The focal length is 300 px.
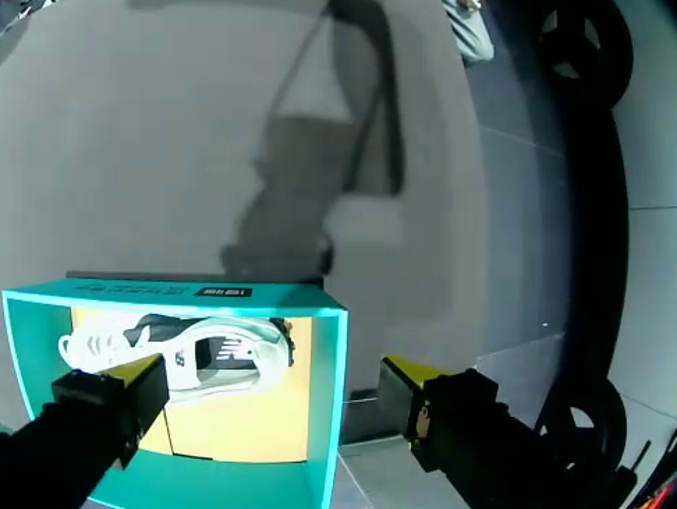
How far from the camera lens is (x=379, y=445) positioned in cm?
39.1

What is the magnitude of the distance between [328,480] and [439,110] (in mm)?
524

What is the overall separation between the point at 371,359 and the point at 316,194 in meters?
0.239

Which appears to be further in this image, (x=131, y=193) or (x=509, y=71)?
(x=509, y=71)

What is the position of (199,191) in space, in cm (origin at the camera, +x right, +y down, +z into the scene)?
(-17.3, -8.0, 33.6)

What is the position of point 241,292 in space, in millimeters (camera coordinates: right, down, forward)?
(-99, 39, 289)

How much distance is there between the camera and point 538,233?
4.802 ft

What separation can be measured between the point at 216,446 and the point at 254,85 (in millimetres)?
529

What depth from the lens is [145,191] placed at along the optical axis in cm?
31.8

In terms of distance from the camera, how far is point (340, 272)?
384 millimetres

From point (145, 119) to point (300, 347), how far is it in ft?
1.256

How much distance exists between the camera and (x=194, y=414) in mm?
338

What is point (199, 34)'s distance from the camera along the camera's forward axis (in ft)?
1.049

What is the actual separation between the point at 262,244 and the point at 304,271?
0.063 meters

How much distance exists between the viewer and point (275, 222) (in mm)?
361

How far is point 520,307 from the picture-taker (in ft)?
4.750

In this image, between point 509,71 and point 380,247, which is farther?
point 509,71

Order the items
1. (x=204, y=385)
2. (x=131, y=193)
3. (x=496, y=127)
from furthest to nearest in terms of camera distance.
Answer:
(x=496, y=127) > (x=131, y=193) > (x=204, y=385)

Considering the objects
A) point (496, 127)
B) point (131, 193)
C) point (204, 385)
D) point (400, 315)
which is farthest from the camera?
point (496, 127)

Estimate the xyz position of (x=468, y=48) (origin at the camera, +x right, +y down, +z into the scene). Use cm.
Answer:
(51.4, -73.1, 80.1)

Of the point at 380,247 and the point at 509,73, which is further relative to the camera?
the point at 509,73

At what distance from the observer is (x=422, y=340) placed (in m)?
0.421

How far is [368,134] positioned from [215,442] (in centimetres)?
50.0
